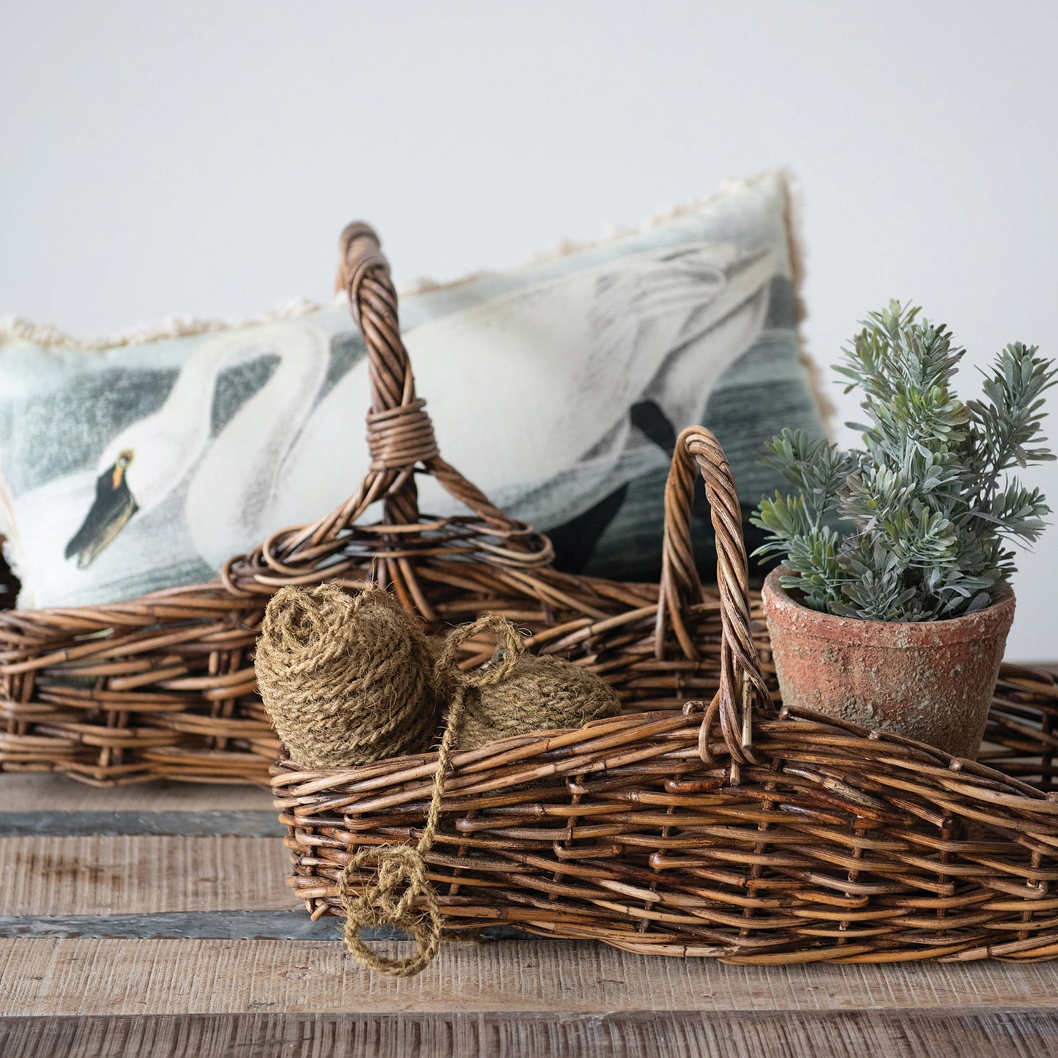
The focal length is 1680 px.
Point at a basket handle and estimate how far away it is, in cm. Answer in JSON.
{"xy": [385, 468], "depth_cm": 106.9}
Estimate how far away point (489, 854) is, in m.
0.900
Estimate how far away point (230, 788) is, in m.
1.164
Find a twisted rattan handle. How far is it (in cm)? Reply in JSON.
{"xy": [728, 582], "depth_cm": 86.3}
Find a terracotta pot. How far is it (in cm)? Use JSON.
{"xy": [889, 668], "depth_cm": 90.7}
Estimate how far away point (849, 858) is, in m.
0.872
